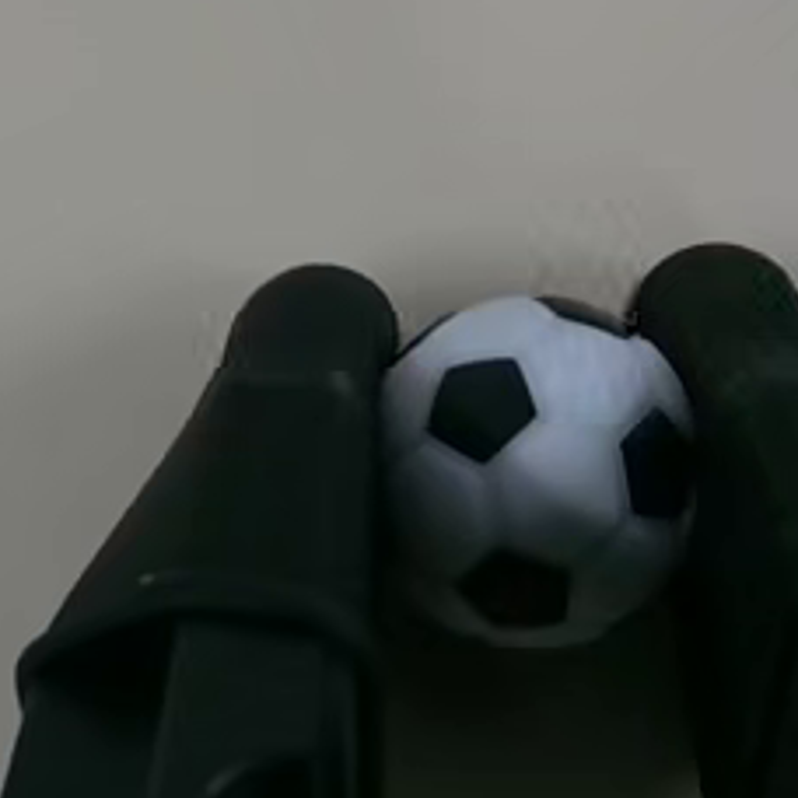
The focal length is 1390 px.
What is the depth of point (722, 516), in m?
0.07
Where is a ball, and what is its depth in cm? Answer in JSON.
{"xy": [540, 460], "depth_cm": 7.6}
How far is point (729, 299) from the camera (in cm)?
8.4
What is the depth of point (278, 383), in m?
0.07
